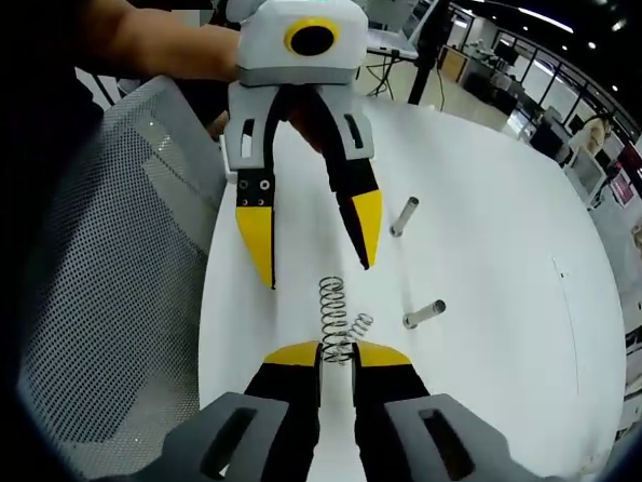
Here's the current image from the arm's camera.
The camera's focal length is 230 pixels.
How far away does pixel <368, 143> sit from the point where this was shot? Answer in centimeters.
Maybe 13.5 centimeters.
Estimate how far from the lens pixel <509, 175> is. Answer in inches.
The camera is 14.9 inches from pixel <509, 175>.
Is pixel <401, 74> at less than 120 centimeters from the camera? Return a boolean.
false
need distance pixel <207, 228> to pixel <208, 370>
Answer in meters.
Looks like 0.190 meters.
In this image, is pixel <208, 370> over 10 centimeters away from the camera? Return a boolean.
true
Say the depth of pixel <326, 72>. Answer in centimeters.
It's roughly 11.1 centimeters from the lens.
